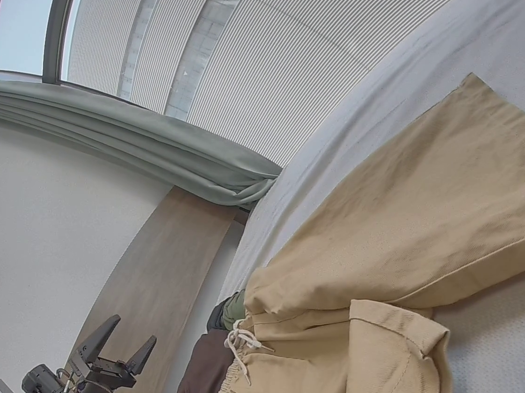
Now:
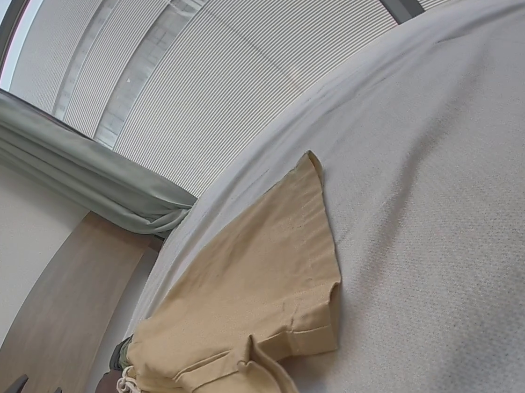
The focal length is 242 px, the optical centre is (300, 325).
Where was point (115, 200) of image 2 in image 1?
[199, 173]
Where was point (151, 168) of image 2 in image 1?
[233, 140]
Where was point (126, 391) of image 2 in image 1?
[238, 344]
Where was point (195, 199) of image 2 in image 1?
[281, 169]
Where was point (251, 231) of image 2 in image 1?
[418, 147]
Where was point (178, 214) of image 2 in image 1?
[264, 184]
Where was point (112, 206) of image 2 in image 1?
[196, 179]
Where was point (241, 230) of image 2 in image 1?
[405, 148]
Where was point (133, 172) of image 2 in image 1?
[216, 144]
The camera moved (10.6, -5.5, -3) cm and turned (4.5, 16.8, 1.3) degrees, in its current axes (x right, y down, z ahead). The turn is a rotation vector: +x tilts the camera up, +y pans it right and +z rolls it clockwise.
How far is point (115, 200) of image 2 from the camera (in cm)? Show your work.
Same point in image 1: (199, 173)
Lens distortion: too large to triangulate
Depth ≈ 94.2 cm
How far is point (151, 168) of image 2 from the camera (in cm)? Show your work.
Same point in image 1: (233, 140)
Lens distortion: too large to triangulate
Depth ≈ 99.7 cm
